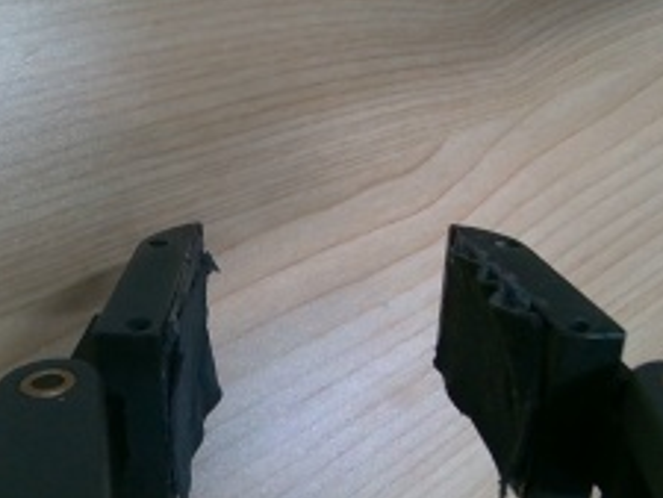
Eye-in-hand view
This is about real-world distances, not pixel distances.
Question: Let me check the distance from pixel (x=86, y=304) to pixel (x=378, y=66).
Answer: Around 8.3 cm.

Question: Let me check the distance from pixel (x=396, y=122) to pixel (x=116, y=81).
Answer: Around 6.6 cm.

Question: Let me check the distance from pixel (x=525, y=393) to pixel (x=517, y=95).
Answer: Around 11.4 cm.

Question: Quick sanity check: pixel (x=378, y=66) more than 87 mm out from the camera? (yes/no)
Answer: yes

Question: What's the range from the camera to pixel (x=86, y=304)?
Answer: It's roughly 11.1 cm from the lens.

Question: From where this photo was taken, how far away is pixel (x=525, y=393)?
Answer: Approximately 8.1 cm.

